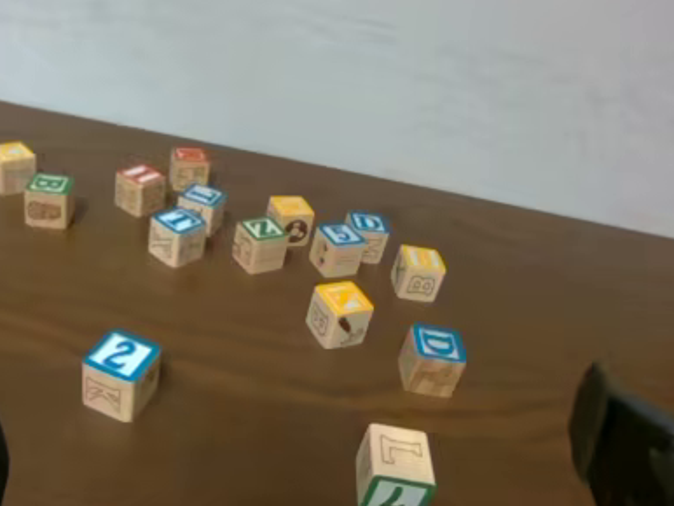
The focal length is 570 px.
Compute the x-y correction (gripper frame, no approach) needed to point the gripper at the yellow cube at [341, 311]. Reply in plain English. Go 37 millimetres right and 115 millimetres down.
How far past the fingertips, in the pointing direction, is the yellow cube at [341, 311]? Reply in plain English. About 232 millimetres, forward only.
